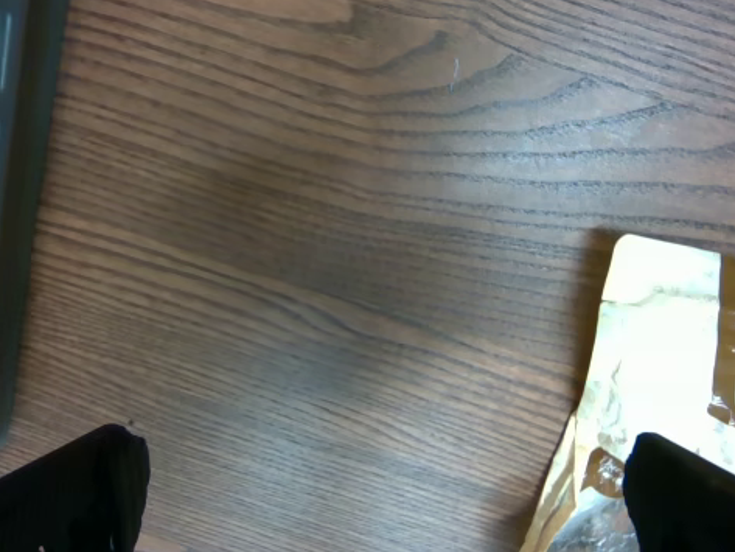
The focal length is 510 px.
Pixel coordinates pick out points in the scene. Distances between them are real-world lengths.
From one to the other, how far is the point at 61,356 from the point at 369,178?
178 mm

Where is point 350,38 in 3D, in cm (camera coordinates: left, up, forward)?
(0.7, 9.9, 20.9)

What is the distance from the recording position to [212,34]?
0.701 ft

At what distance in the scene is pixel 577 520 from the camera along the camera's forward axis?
9.03 inches

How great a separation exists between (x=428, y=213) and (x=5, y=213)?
181mm

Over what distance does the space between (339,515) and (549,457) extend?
0.111 meters

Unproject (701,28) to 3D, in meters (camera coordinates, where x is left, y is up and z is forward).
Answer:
(-0.133, 0.099, 0.195)

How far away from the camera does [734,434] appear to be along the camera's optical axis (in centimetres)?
18.8

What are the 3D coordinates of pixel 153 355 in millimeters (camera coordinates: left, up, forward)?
(105, -39, 250)

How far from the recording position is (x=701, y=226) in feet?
0.696

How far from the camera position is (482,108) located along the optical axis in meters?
0.210

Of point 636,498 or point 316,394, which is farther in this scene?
point 316,394

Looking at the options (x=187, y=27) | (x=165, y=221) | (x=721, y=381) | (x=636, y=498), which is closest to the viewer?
(x=636, y=498)

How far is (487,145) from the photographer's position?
0.213 meters

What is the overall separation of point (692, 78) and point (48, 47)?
0.876 ft

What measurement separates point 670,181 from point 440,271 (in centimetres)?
10.5

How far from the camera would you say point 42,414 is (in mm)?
265

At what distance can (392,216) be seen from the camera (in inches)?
8.81

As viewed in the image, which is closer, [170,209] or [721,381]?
[721,381]

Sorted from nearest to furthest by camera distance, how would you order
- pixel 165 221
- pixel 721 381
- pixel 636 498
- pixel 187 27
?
pixel 636 498, pixel 721 381, pixel 187 27, pixel 165 221

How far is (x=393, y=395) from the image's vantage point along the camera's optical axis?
0.244 metres

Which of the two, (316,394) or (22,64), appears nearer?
(22,64)

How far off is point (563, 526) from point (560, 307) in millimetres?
103
